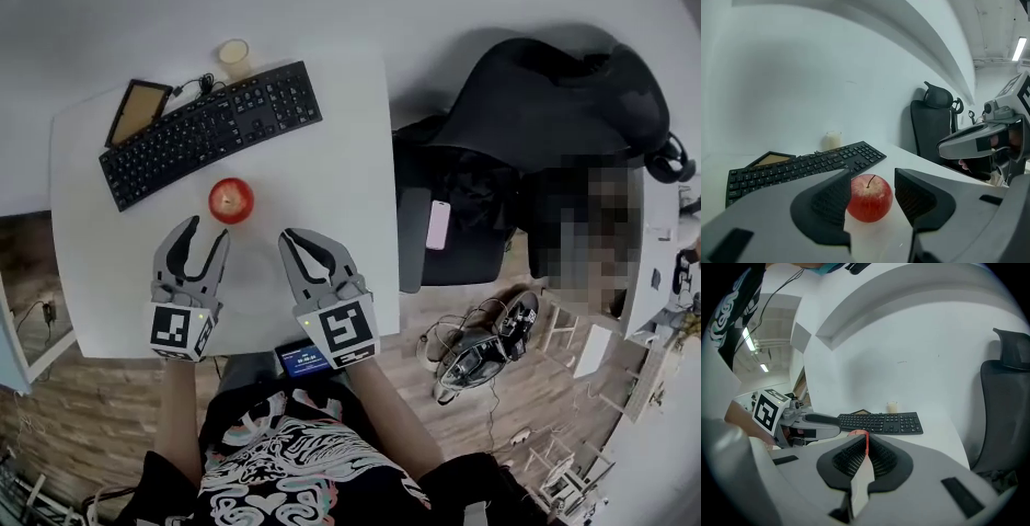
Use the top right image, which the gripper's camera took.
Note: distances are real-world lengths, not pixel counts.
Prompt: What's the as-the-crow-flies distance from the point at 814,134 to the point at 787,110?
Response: 131 millimetres

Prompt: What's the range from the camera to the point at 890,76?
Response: 496 millimetres

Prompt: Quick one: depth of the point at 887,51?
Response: 446 millimetres

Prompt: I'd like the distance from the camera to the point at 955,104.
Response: 916 millimetres

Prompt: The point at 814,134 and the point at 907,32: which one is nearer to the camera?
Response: the point at 814,134

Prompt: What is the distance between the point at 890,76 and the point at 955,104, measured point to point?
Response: 1031 millimetres

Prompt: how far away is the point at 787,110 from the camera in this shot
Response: 312 millimetres

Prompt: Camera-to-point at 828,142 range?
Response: 383 millimetres

